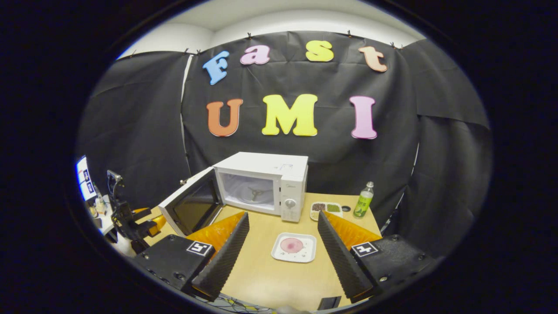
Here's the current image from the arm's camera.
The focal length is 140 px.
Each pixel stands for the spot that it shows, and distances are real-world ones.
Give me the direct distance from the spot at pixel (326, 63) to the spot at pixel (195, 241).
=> Around 111.3 cm, point to point.
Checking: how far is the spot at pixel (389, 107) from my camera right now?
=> Roughly 67.4 cm from the viewpoint.
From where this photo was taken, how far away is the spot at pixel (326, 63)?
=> I'd estimate 71.5 cm.
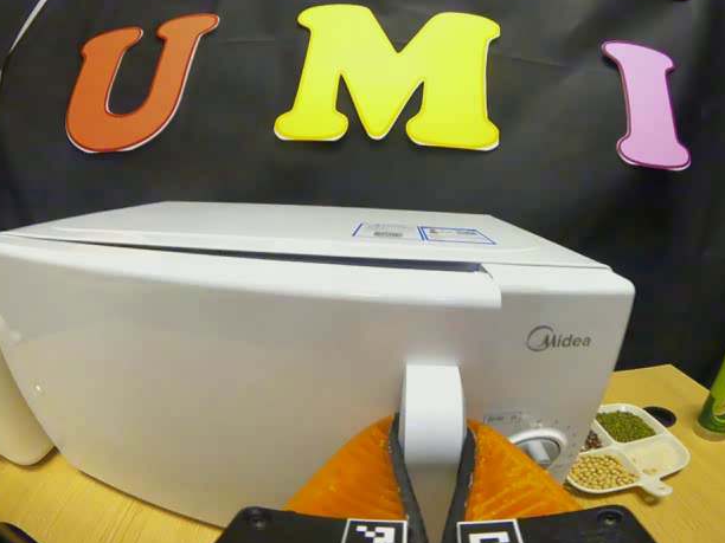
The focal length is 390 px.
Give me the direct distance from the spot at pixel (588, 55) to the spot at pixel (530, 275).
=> Around 61.0 cm, point to point.
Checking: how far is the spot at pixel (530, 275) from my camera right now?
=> Roughly 14.4 cm from the viewpoint.
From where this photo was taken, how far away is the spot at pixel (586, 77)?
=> I'd estimate 46.6 cm.
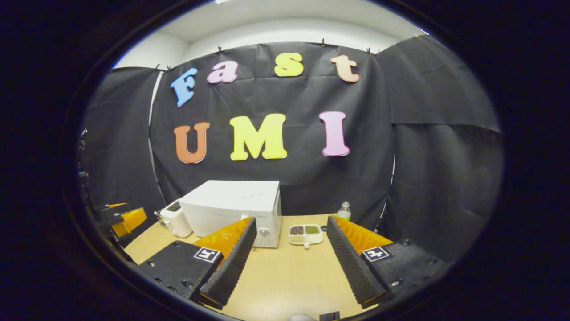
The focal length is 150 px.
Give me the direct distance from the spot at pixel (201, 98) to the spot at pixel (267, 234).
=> Around 95.4 cm, point to point.
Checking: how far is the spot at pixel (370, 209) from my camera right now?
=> Roughly 91.5 cm from the viewpoint.
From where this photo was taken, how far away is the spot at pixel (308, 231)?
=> I'd estimate 63.2 cm.
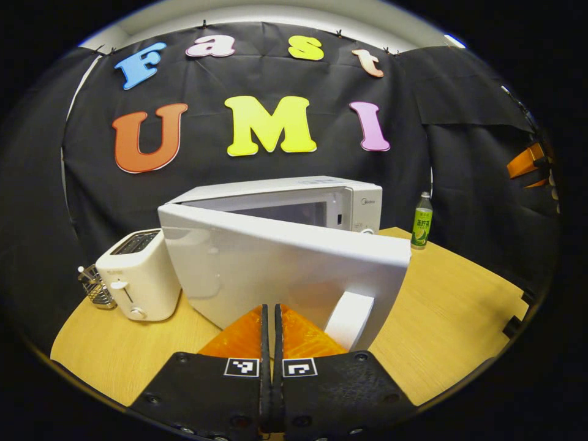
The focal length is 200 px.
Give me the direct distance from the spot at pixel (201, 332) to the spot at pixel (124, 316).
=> Around 19.7 cm, point to point.
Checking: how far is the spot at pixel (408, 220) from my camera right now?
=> Roughly 87.2 cm from the viewpoint.
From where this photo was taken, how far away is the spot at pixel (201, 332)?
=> I'd estimate 26.1 cm.
